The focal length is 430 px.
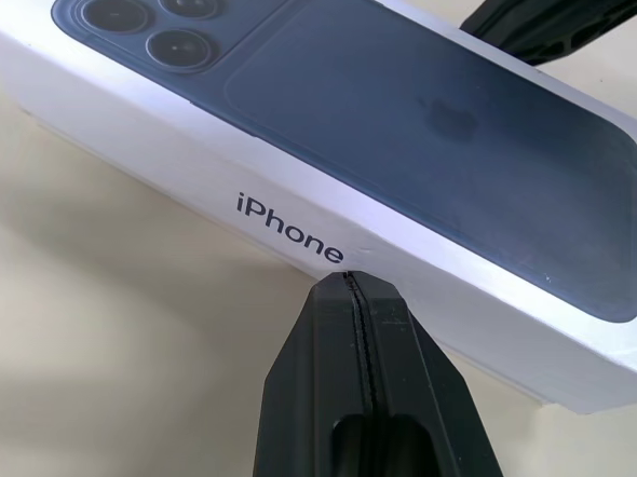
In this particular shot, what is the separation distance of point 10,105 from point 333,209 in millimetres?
99

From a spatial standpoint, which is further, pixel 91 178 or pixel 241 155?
pixel 91 178

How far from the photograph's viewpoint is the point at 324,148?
0.299 ft

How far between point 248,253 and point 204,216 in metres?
0.015

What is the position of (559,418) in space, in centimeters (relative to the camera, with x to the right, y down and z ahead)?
(6.4, 4.8, 11.1)

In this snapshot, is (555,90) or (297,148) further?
(555,90)

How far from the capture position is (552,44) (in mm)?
146

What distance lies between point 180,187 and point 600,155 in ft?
0.362

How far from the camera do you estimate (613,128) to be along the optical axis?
125 millimetres

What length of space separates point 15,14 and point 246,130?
0.192 ft

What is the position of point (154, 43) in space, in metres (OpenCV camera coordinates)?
(-0.037, -0.044, 0.096)

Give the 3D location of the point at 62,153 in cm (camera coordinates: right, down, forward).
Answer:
(-7.0, -2.3, 11.3)

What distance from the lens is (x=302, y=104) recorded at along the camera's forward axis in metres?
0.096

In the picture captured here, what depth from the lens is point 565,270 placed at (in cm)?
9.0

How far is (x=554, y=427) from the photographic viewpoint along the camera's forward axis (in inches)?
4.31

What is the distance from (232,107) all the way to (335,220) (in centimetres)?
3.3

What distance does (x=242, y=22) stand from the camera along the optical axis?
10.6cm

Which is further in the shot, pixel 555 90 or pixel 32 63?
pixel 555 90

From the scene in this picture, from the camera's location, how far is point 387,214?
0.087 meters

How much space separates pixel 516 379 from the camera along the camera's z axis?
10.3cm

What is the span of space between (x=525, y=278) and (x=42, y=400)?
0.103 metres
